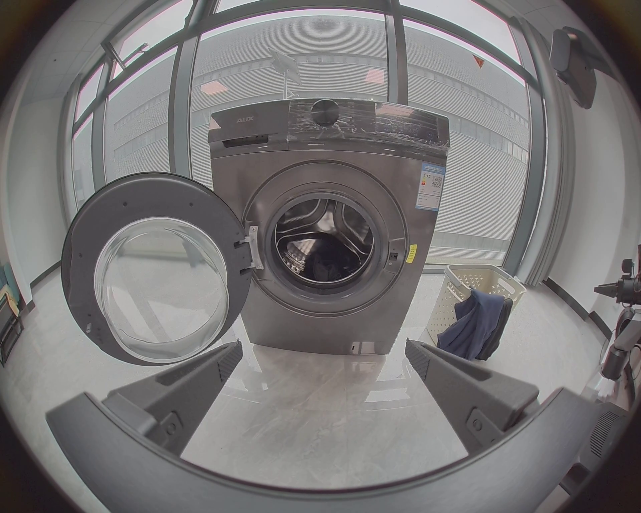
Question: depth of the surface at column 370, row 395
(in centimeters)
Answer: 49.6

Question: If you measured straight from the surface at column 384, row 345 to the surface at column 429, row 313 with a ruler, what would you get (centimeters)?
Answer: 45.7

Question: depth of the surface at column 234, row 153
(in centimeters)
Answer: 35.3

